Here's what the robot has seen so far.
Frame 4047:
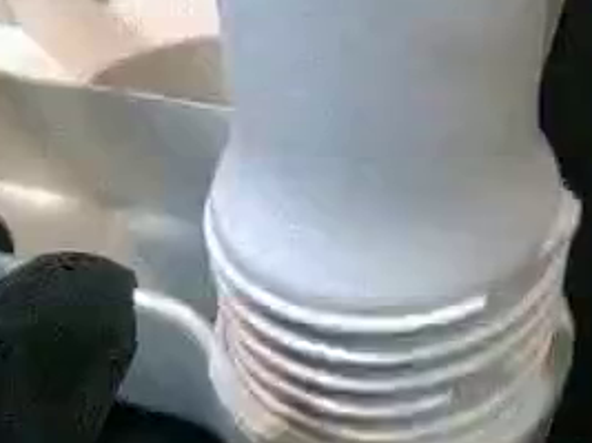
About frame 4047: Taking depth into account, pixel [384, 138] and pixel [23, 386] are 4 cm apart.
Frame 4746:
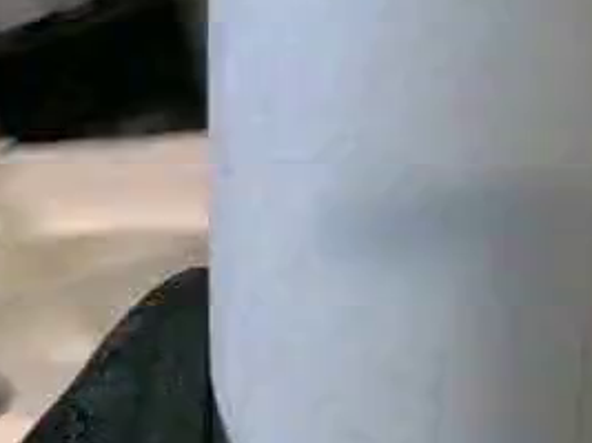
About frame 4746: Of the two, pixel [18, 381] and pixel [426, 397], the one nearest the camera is pixel [426, 397].
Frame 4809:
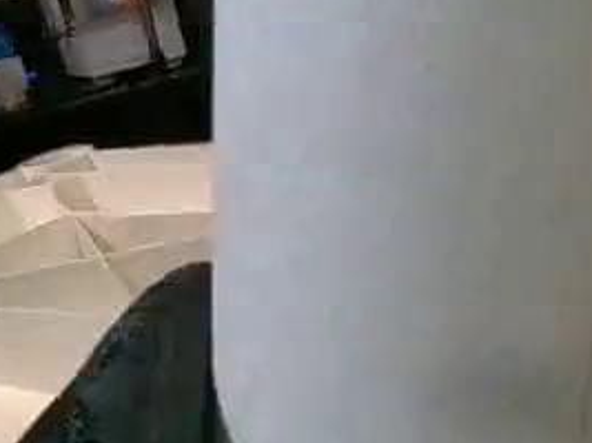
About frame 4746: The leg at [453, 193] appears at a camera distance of 6 cm.
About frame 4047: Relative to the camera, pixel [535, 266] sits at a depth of 11 cm.
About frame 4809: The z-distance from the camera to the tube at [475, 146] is 6 cm.
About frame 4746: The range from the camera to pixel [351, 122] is 6 cm.
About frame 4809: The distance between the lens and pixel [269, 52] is 6 cm.
